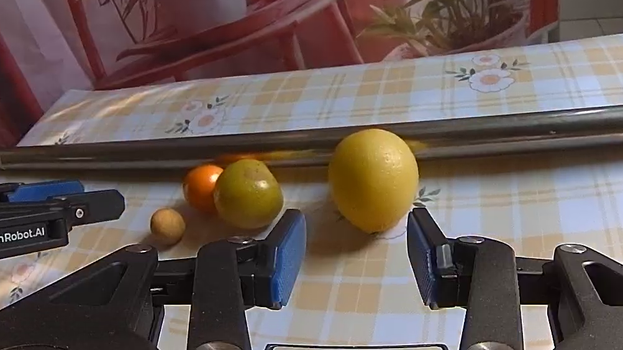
### Across, is the lemon @ (372, 167) bigger than 12 centimetres?
No

### Distance between the long metal pole @ (507, 134) and the lemon @ (372, 167) please
(in cm) Just the number.
9.6

### Report the depth value at the lemon @ (372, 167). (in cm) Just the number.
26.4

### Say the depth of the long metal pole. (in cm) Just the number.
29.5

